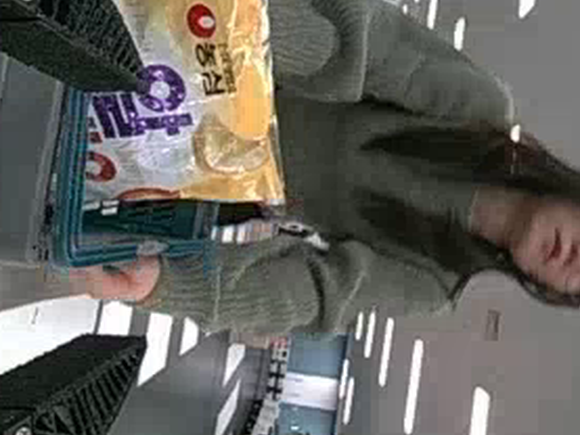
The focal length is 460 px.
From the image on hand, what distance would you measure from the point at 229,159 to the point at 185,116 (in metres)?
0.045

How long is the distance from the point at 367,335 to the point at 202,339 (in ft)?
23.746

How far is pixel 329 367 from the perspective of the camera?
14.634m

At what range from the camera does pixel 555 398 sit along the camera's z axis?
2833mm

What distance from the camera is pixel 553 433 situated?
9.209 feet

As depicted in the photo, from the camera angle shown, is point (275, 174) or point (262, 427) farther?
point (262, 427)

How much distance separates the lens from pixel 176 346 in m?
3.888

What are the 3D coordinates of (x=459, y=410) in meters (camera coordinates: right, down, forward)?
(1.705, 1.947, 4.475)

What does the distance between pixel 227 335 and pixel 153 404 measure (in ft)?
9.441

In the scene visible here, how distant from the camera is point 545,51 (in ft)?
12.397

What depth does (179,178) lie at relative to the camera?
32.8cm

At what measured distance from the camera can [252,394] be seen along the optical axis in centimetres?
1231.0

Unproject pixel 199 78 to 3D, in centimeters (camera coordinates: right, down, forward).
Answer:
(-5.4, -8.5, 27.7)

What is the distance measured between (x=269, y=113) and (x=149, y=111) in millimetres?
77

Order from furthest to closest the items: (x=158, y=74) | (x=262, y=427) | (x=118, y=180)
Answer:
(x=262, y=427) > (x=118, y=180) > (x=158, y=74)

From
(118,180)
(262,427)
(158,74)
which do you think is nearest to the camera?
(158,74)

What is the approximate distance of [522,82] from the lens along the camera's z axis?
13.714 feet

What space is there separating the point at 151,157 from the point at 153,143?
13 mm

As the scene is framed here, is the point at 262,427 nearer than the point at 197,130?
No

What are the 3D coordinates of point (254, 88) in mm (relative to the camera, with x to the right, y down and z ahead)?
(-22, -82, 288)

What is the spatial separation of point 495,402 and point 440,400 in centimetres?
149.8

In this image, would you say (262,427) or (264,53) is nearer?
(264,53)

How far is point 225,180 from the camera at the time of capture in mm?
337
